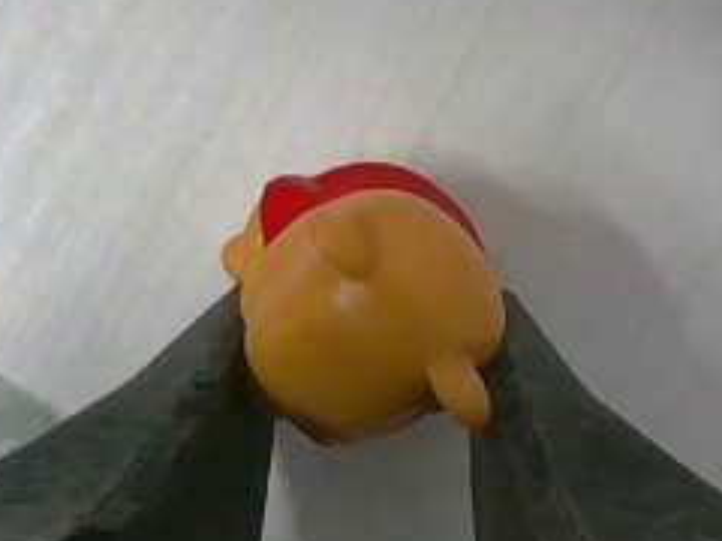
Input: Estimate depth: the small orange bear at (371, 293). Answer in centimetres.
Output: Approximately 11.4 centimetres
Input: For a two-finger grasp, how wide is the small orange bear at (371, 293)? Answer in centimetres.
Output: Approximately 2.6 centimetres
